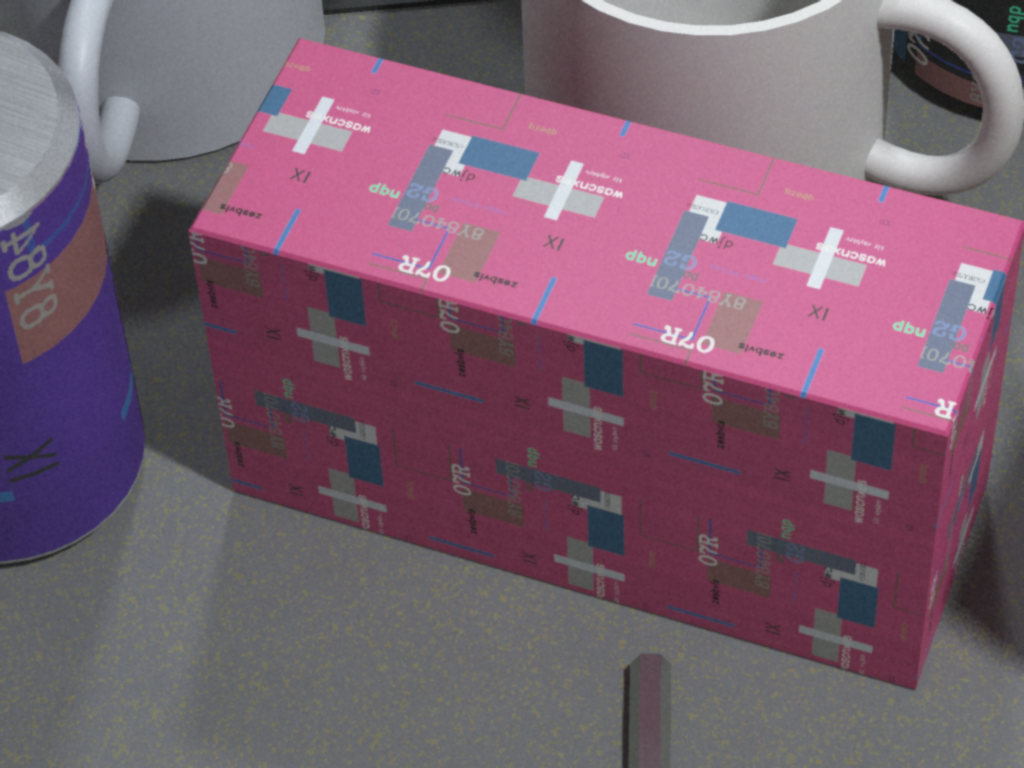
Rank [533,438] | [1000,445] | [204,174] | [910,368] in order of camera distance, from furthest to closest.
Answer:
1. [204,174]
2. [1000,445]
3. [533,438]
4. [910,368]

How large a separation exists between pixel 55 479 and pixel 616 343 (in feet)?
0.481

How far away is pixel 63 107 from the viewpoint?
0.675 metres

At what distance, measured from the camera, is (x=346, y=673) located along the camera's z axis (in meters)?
0.727

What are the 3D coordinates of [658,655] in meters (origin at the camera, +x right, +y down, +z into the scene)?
(0.033, 0.062, 0.718)

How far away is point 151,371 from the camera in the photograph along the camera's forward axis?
2.572 feet

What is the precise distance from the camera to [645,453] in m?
0.686

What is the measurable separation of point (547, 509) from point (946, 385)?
10.9 centimetres

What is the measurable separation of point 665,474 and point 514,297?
0.179ft

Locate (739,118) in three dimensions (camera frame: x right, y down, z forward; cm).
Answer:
(5.4, -6.3, 74.1)

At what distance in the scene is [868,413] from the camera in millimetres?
647

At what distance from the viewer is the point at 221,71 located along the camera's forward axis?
0.806 meters

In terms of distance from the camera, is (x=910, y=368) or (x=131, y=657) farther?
(x=131, y=657)

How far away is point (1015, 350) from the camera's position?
2.557 ft

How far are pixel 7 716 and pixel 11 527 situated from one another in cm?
4.4

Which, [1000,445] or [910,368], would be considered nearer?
[910,368]

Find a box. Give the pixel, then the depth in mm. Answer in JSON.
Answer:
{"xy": [608, 354], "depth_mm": 663}

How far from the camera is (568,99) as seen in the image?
0.759 meters
